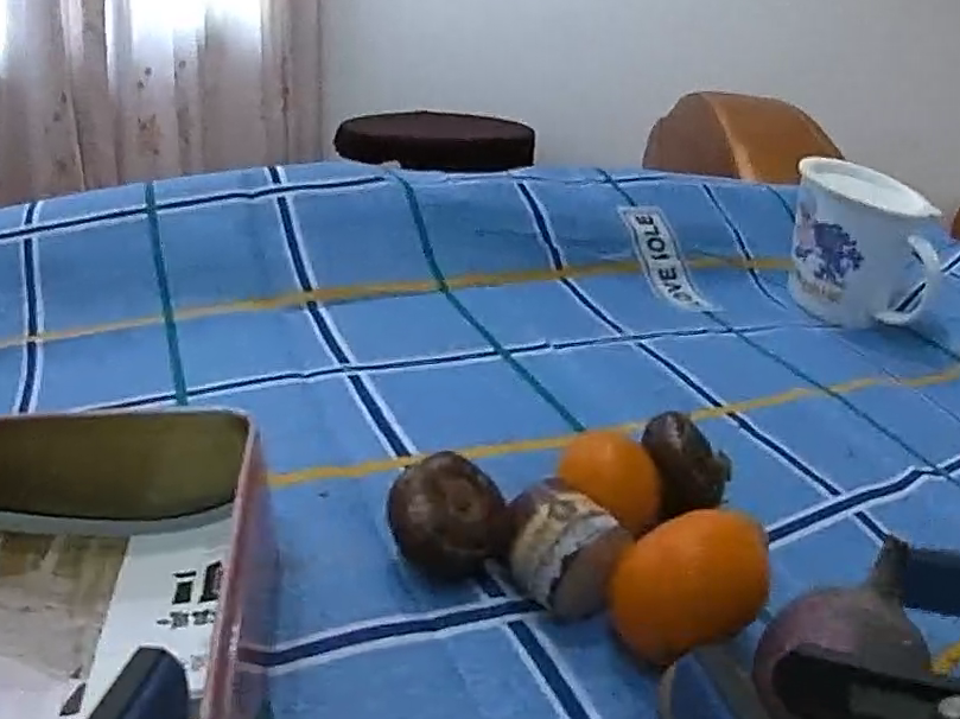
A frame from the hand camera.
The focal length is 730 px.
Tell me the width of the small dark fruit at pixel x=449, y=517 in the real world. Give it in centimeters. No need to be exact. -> I'd put it at 4cm.
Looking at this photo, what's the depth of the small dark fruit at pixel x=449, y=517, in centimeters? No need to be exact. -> That's 22cm.
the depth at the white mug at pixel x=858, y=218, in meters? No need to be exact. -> It's about 0.38m away.
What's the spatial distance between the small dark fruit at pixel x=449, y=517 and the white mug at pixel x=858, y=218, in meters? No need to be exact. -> I'd say 0.35m.
